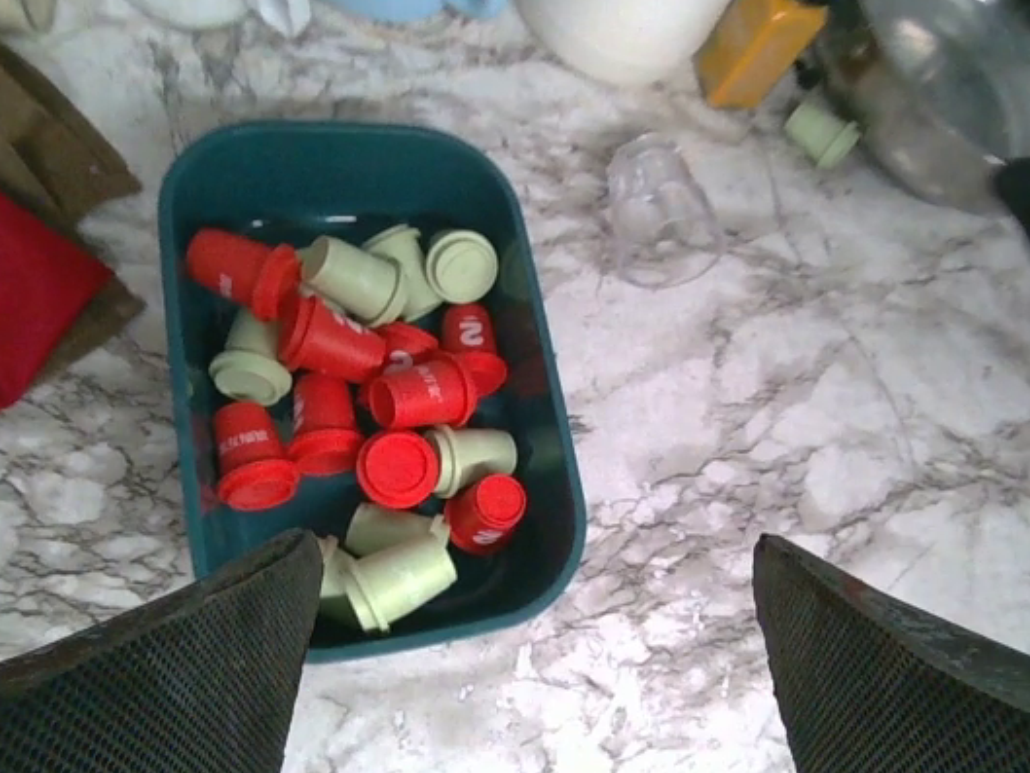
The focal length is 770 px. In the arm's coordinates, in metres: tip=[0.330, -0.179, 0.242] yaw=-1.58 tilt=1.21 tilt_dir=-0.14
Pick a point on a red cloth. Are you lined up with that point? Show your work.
Red cloth: pixel (4, 283)
Spot straight below the gripper: (390, 625)
Offset right in the image ≈ -0.170 m
Offset up in the image ≈ 0.143 m
Image right, in the arm's axes = (cos(yaw), sin(yaw)) = (cos(-1.58), sin(-1.58)) = (-0.009, -1.000)
Image up, in the arm's axes = (-sin(yaw), cos(yaw)) = (1.000, -0.009)
Move = offset right · image right + offset up · image up = -0.170 · (-0.009, -1.000) + 0.143 · (1.000, -0.009) = (0.145, 0.169) m
New position = tip + move = (0.330, -0.179) + (0.145, 0.169) = (0.475, -0.010) m
Length of the move = √(0.145² + 0.169²) = 0.223 m
Lined up (within 0.02 m)? 0.223 ≥ 0.02, so no
